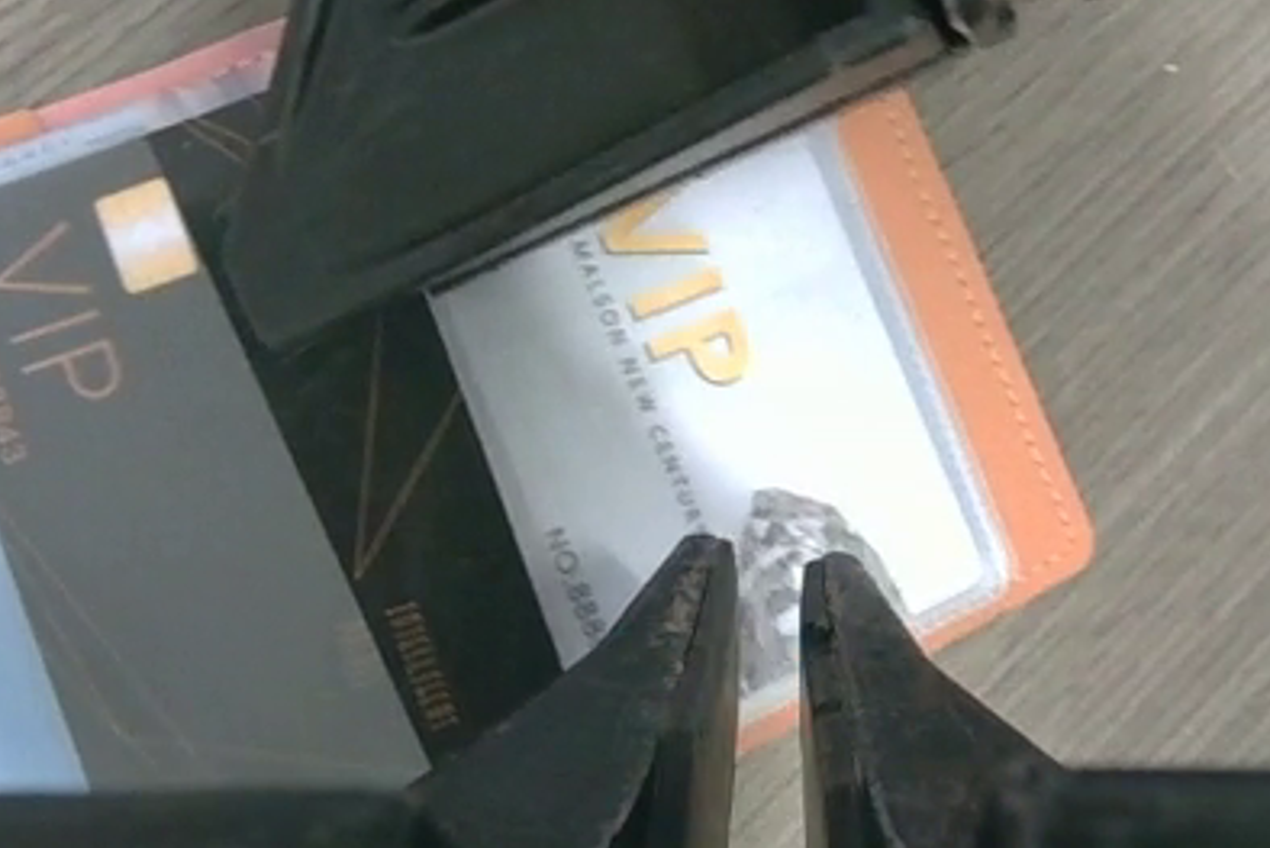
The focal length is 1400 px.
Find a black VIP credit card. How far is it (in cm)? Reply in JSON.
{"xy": [211, 652], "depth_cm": 15.4}
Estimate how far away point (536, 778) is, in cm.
8.4
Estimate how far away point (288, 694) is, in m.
0.156
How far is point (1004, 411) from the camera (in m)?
0.185
